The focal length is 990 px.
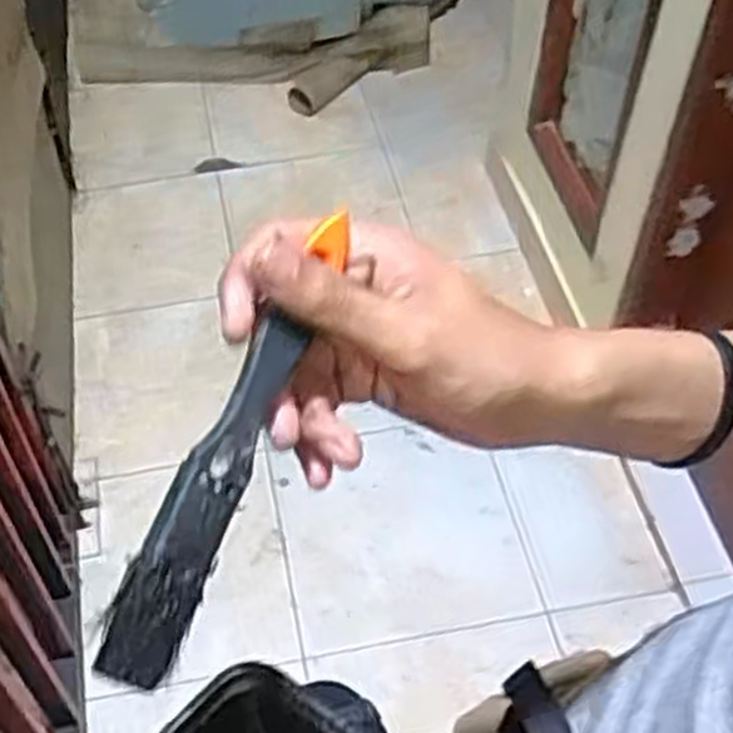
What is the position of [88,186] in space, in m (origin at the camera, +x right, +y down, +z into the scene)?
(-0.699, -0.453, 2.437)

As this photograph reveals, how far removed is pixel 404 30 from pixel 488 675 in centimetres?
186.9

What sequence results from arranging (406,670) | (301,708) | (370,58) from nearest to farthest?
(301,708) → (406,670) → (370,58)

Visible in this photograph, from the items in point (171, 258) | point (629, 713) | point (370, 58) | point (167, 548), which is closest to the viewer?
point (167, 548)

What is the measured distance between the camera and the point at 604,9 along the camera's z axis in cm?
186.1

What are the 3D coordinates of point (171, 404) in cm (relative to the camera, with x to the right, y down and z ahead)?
(-39.4, 7.5, 198.5)

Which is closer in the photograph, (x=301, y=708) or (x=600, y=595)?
(x=301, y=708)

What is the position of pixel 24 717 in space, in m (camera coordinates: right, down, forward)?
(-0.467, 0.478, 1.352)

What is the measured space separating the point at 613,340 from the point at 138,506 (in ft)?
4.90

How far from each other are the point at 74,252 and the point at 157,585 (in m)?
2.09

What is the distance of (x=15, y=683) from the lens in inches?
54.01

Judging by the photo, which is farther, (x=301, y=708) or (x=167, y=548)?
(x=301, y=708)

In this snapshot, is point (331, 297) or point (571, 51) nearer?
point (331, 297)

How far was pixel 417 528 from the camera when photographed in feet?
5.81

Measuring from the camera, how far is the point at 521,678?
572mm

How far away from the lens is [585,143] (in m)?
2.03

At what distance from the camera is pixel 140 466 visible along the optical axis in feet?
6.19

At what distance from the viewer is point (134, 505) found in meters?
1.78

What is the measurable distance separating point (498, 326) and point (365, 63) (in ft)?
8.10

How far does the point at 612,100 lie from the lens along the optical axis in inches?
76.27

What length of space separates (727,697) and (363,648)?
51.56 inches

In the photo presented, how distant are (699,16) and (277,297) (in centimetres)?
129.2

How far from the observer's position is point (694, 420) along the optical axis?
420 mm
